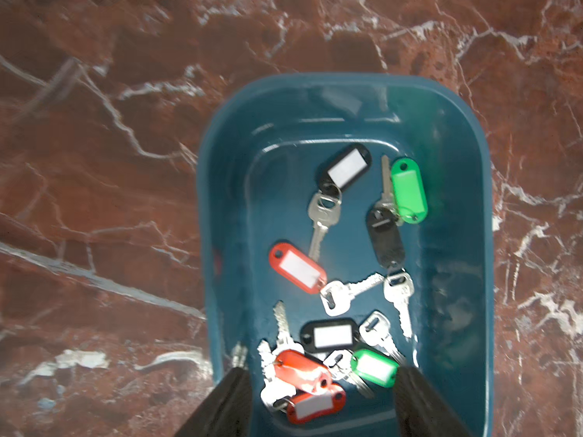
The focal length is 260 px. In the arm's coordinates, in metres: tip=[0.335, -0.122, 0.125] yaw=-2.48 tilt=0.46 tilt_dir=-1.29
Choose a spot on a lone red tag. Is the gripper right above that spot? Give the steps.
Lone red tag: at (299, 272)
Spot straight below the gripper: (296, 295)
Error right in the picture ≈ 0.001 m
Error up in the picture ≈ 0.018 m
Picture right, in the arm's axes = (cos(yaw), sin(yaw)) = (cos(-2.48), sin(-2.48)) = (-0.789, -0.614)
Picture up, in the arm's axes = (-sin(yaw), cos(yaw)) = (0.614, -0.789)
Move = error right × picture right + error up × picture up = 0.001 × (-0.789, -0.614) + 0.018 × (0.614, -0.789) = (0.010, -0.015) m
New position = tip + move = (0.335, -0.122) + (0.010, -0.015) = (0.345, -0.137) m
Distance to move = √(0.010² + (-0.015)²) = 0.018 m
Lined up (within 0.02 m)? 0.018 < 0.02, so yes
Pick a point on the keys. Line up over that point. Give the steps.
Keys: at (330, 336)
Spot straight below the gripper: (296, 295)
Error right in the picture ≈ 0.025 m
Error up in the picture ≈ -0.031 m
Picture right, in the arm's axes = (cos(yaw), sin(yaw)) = (cos(-2.48), sin(-2.48)) = (-0.789, -0.614)
Picture up, in the arm's axes = (-sin(yaw), cos(yaw)) = (0.614, -0.789)
Move = error right × picture right + error up × picture up = 0.025 × (-0.789, -0.614) + (-0.031) × (0.614, -0.789) = (-0.039, 0.009) m
New position = tip + move = (0.335, -0.122) + (-0.039, 0.009) = (0.296, -0.113) m
Distance to move = √((-0.039)² + 0.009²) = 0.040 m
Lined up to begin with (within 0.02 m)? 0.040 ≥ 0.02, so no
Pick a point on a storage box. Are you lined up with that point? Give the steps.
Storage box: at (455, 226)
Spot straight below the gripper: (296, 295)
Error right in the picture ≈ 0.106 m
Error up in the picture ≈ 0.050 m
Picture right, in the arm's axes = (cos(yaw), sin(yaw)) = (cos(-2.48), sin(-2.48)) = (-0.789, -0.614)
Picture up, in the arm's axes = (-sin(yaw), cos(yaw)) = (0.614, -0.789)
Move = error right × picture right + error up × picture up = 0.106 × (-0.789, -0.614) + 0.050 × (0.614, -0.789) = (-0.053, -0.105) m
New position = tip + move = (0.335, -0.122) + (-0.053, -0.105) = (0.282, -0.227) m
Distance to move = √((-0.053)² + (-0.105)²) = 0.118 m
Lined up (within 0.02 m)? 0.118 ≥ 0.02, so no
